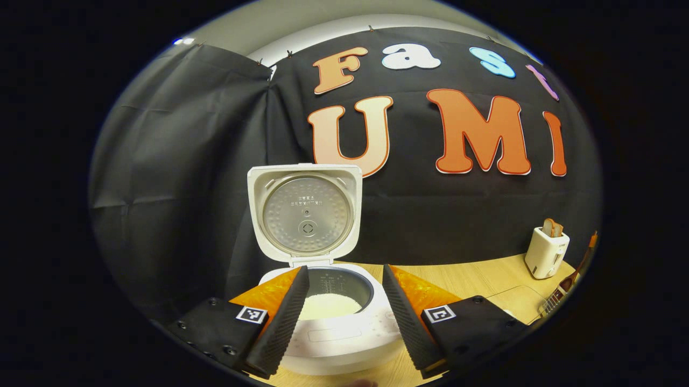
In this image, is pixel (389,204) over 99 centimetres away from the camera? No
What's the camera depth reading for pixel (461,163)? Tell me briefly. Depth: 42.0 centimetres.
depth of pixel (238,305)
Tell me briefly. Maybe 6.7 centimetres.
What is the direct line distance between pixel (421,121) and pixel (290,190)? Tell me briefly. I'd say 44.1 centimetres.
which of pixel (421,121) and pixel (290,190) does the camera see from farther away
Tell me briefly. I think pixel (421,121).
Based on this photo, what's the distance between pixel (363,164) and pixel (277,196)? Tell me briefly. About 31.5 centimetres apart.
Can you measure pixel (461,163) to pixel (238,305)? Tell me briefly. Around 57.3 centimetres, point to point.
